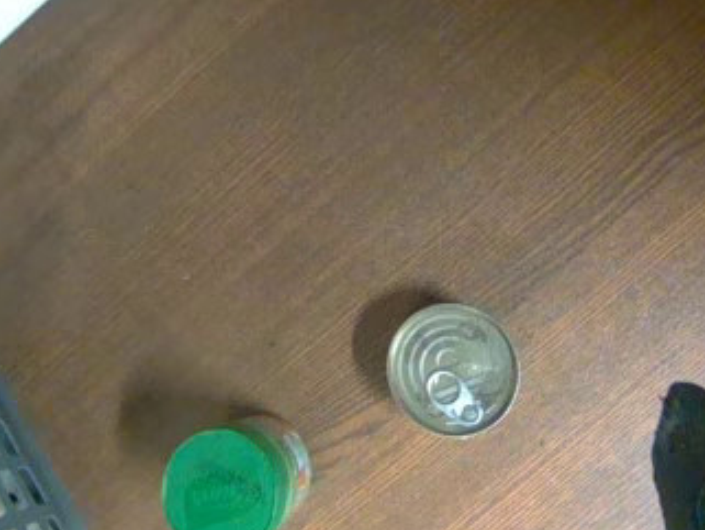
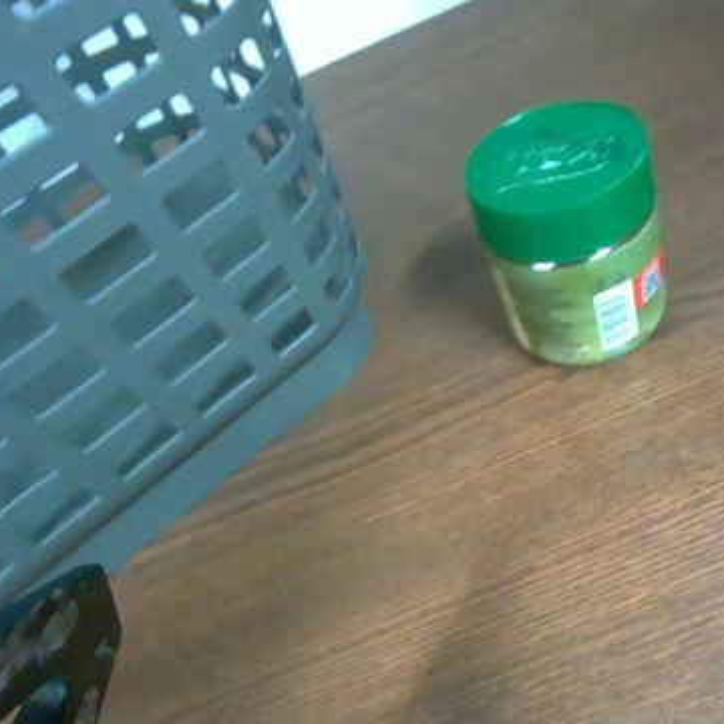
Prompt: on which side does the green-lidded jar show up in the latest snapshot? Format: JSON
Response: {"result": "right"}

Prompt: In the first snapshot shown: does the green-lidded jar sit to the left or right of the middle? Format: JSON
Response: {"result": "left"}

